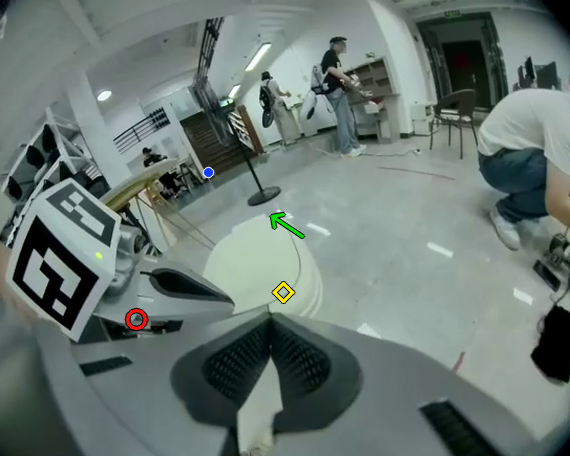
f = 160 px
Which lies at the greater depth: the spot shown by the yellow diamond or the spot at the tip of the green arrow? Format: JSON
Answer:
{"value": "spot at the tip of the green arrow"}
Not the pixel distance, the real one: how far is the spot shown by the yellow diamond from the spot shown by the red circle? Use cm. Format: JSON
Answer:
{"value_cm": 16.4}
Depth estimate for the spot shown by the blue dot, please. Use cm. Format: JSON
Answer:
{"value_cm": 337.4}
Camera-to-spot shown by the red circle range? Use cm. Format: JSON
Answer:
{"value_cm": 7.9}
